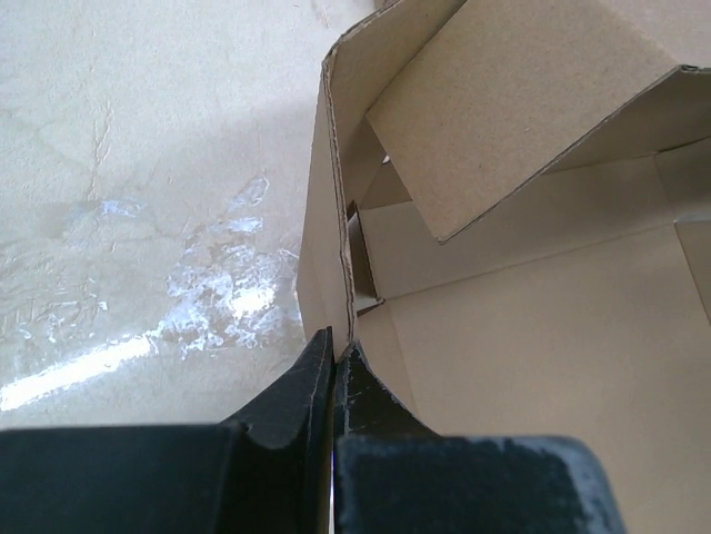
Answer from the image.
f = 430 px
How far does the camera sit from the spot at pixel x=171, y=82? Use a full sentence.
Along the camera's viewing axis, the spot at pixel x=171, y=82 is 10.8 inches out.
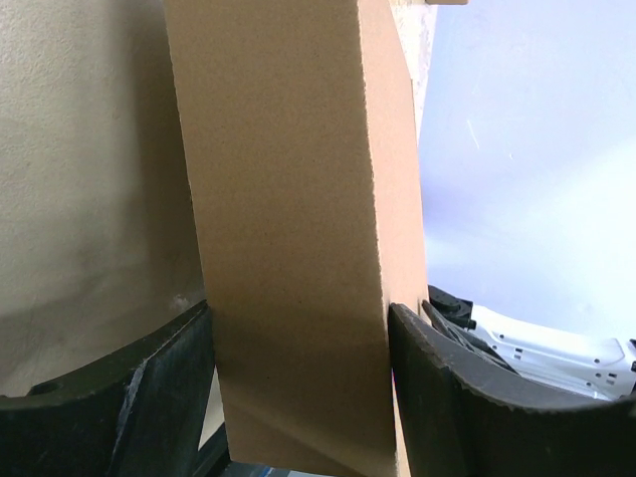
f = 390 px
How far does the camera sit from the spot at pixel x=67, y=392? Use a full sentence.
Along the camera's viewing axis, the spot at pixel x=67, y=392 is 2.6 inches out.
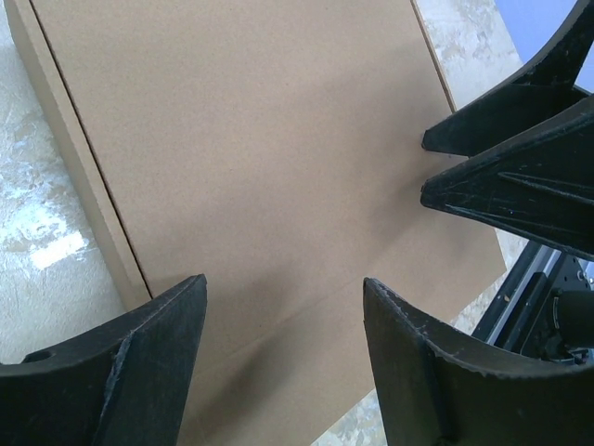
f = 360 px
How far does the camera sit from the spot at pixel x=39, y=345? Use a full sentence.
Along the camera's viewing axis, the spot at pixel x=39, y=345 is 6.7 inches out.
